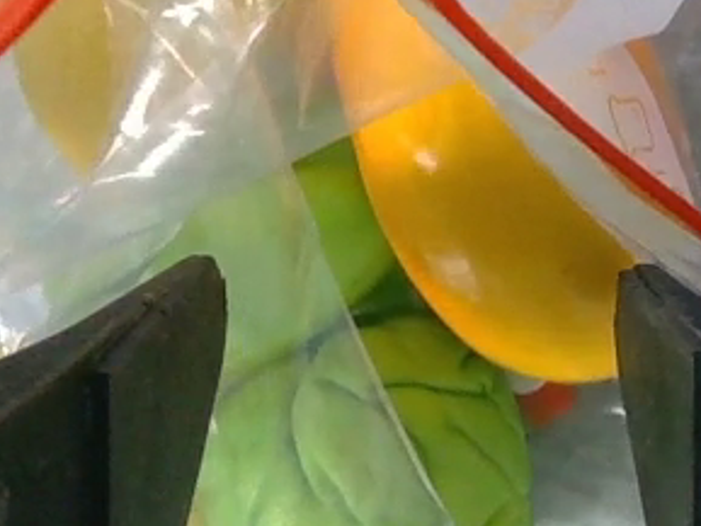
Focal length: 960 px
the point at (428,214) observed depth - 161 mm
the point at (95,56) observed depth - 190 mm
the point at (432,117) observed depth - 165 mm
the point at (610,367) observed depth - 163 mm
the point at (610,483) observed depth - 210 mm
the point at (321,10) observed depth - 179 mm
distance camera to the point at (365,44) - 176 mm
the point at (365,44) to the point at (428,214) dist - 37 mm
